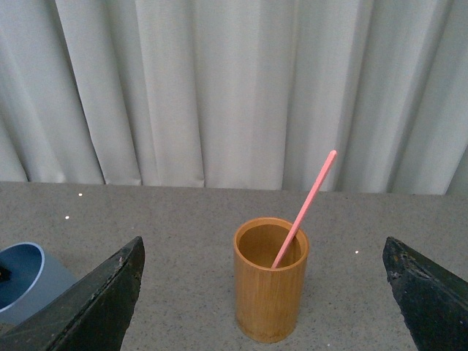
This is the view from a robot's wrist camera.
* **the blue cup left/right of gripper:** Left
* **fingertip plane to the blue cup:** 145 millimetres
* **gripper-frame vertical shift to the blue cup:** 185 millimetres down
